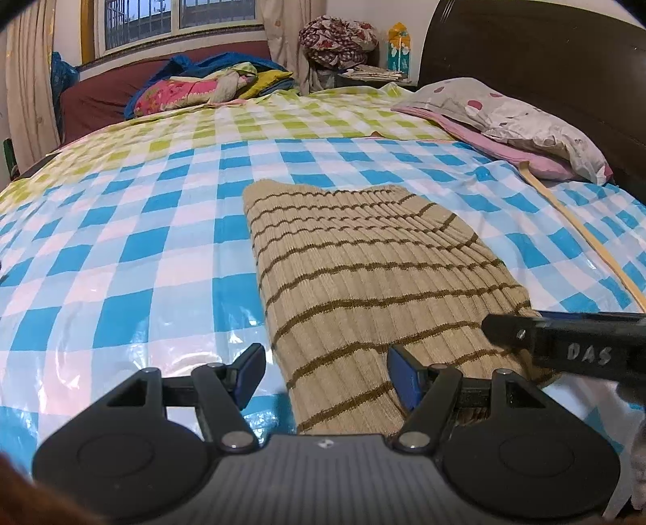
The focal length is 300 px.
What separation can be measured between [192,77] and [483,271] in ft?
6.287

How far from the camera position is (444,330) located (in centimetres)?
16.2

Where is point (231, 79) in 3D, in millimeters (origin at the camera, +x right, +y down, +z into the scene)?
(-536, -1147, 1382)

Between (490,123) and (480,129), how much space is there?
0.040 meters

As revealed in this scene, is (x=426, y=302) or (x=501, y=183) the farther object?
(x=501, y=183)

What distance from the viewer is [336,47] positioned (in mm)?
1467

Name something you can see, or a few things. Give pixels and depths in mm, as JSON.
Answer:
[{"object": "sweater", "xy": [363, 258], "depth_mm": 195}]

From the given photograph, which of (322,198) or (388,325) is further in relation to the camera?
(322,198)

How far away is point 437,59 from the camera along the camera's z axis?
3.575 feet

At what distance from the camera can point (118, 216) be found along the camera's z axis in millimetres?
343

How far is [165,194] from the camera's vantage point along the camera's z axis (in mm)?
388

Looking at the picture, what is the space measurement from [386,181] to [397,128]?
40.2 cm

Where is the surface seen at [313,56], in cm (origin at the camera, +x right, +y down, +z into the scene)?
(-7.3, -145.7, 156.5)

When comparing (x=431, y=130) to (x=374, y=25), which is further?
(x=374, y=25)

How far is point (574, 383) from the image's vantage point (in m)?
0.178

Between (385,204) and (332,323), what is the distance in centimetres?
16.9

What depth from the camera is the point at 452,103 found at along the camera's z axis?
712mm

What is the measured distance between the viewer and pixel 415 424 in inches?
2.59
